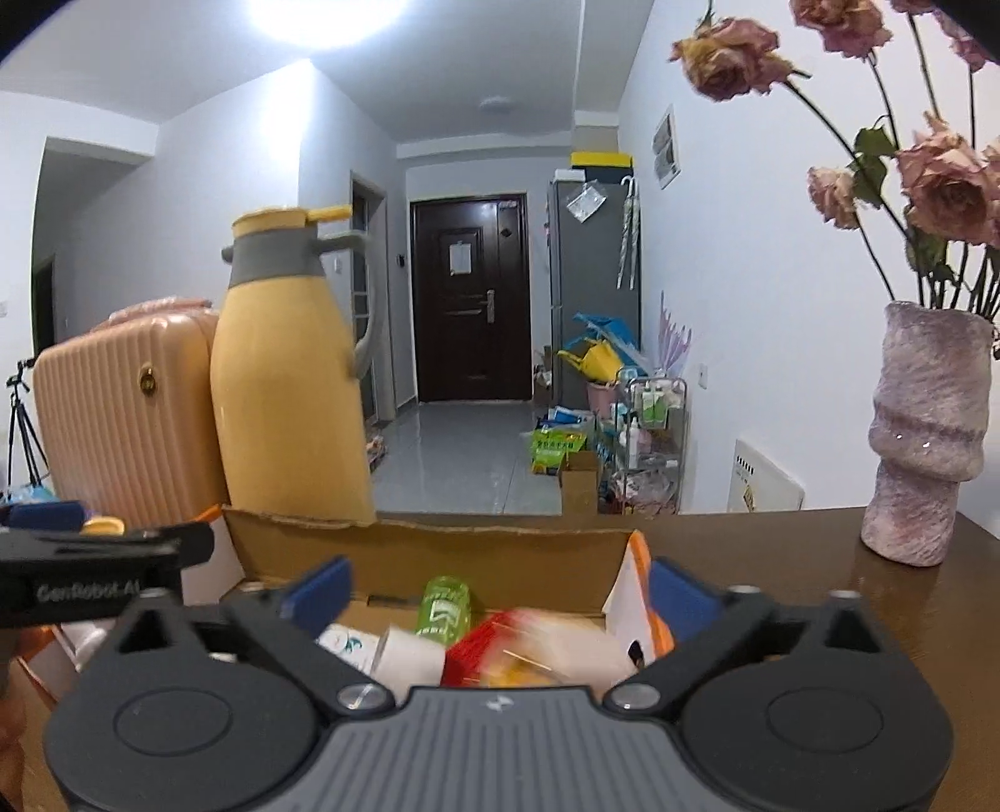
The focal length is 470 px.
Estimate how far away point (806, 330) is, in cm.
85.2
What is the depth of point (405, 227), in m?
4.20
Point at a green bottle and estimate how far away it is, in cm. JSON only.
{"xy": [445, 609], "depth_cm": 27.4}
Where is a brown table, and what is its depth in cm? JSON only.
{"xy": [782, 550], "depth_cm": 37.1}
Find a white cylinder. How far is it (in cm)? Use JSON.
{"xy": [410, 656], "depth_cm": 16.9}
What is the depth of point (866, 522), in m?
0.36
